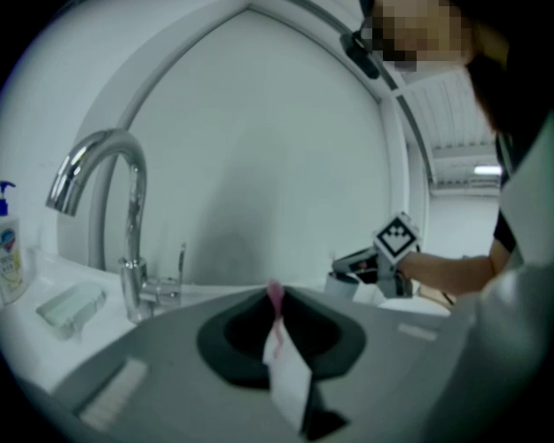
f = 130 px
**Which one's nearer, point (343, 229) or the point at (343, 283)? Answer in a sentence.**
Measured from the camera, the closer of point (343, 229) and the point at (343, 283) is the point at (343, 283).

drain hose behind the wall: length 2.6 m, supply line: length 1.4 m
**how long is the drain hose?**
The drain hose is 2.6 m long.

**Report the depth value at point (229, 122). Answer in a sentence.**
Along the camera's viewing axis, point (229, 122) is 36.1 centimeters out.

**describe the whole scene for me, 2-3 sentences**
A wide fisheye view over a sink area with a chrome faucet, a pump bottle and a pale rectangular item on the left. A dark gripper holding something white and pink is at the bottom center, in front of a large plain pale panel. On the right, a person with a blurred face reaches in near another device that has a black and white square marker on it.

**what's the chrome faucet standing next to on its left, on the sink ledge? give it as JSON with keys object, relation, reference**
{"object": "chrome faucet", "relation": "next to", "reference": "pale rectangular soap-dish-like item"}

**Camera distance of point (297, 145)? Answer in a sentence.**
The camera sees point (297, 145) at a depth of 48.5 centimeters.

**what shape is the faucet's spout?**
It's a curved gooseneck, like an upside-down U.

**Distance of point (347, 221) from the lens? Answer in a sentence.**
Point (347, 221) is at a depth of 65.3 centimeters.

